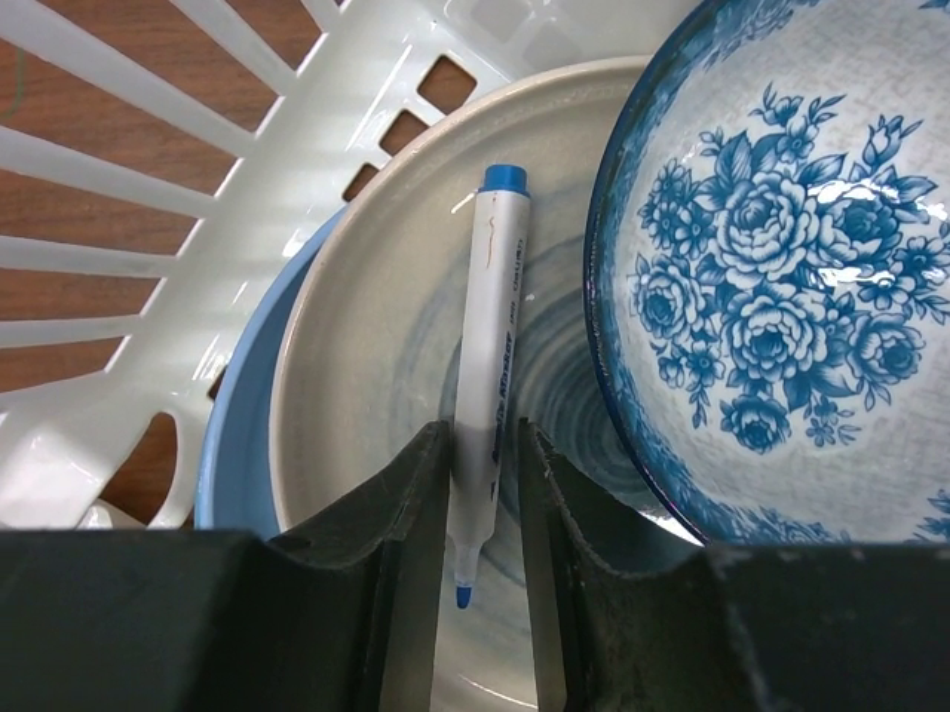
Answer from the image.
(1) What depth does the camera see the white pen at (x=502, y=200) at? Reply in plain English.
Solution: From the viewpoint of this photo, the white pen at (x=502, y=200) is 5.3 inches away.
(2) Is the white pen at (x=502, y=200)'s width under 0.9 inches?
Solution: yes
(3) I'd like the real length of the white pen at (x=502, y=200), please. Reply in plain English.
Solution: Taking its longest dimension, the white pen at (x=502, y=200) measures about 4.4 inches.
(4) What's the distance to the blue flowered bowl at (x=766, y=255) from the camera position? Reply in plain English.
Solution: In camera coordinates, the blue flowered bowl at (x=766, y=255) has a depth of 5.6 inches.
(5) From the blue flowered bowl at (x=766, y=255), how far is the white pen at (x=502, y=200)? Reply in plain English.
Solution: The 3D distance between the blue flowered bowl at (x=766, y=255) and the white pen at (x=502, y=200) comes to 2.6 inches.
